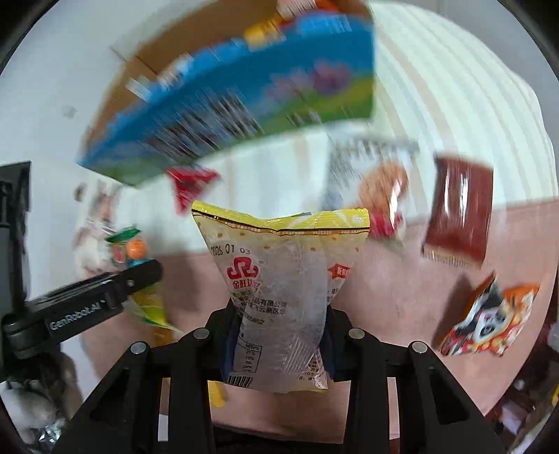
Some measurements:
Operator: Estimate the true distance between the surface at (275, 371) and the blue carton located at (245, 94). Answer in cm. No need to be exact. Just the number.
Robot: 17
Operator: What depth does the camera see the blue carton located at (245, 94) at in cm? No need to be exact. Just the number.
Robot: 12
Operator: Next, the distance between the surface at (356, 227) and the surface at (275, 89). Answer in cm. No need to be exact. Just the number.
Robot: 11
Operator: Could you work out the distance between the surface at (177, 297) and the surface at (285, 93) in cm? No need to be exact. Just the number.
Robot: 22
